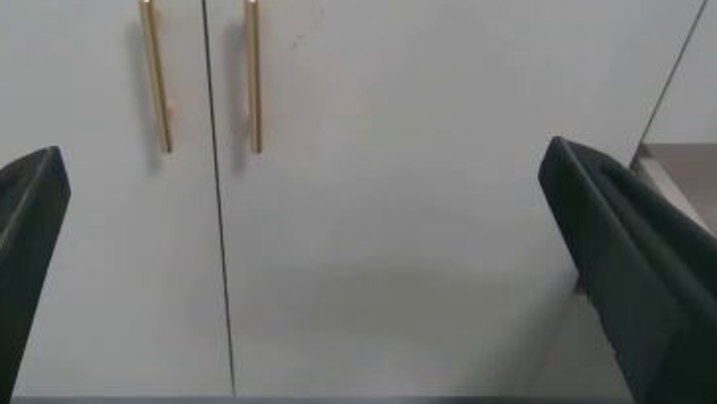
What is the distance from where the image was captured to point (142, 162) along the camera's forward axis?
55.3cm

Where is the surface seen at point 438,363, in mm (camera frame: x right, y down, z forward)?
(96, 203, 834)

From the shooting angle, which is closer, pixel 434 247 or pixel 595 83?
pixel 595 83

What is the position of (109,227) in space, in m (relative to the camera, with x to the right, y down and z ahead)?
(-0.243, 0.025, 0.597)

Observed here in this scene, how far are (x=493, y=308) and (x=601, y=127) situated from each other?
25.7 centimetres

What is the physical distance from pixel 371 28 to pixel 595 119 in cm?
23.0

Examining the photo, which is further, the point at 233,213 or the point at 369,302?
the point at 369,302

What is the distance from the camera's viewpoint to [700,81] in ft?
1.94

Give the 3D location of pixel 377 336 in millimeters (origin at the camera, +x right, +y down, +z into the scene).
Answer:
(19, 159, 778)

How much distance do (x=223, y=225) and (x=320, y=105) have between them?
0.16m

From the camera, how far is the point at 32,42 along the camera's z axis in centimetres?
45.9

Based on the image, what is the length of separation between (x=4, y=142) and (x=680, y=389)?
55.4 cm

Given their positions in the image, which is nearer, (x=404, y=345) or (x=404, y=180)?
(x=404, y=180)

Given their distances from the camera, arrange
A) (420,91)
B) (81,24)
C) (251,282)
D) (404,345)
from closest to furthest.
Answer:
(81,24)
(420,91)
(251,282)
(404,345)

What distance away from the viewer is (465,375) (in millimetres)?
862

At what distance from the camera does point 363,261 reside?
0.69 m

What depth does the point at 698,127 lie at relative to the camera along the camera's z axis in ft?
2.06

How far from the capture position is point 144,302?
67.7 centimetres

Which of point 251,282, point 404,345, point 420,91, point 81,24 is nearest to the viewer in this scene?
point 81,24

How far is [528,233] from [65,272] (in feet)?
1.58

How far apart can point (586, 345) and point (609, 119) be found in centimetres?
35.2

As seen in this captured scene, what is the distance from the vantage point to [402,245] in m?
0.68

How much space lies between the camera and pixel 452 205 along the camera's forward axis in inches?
25.58
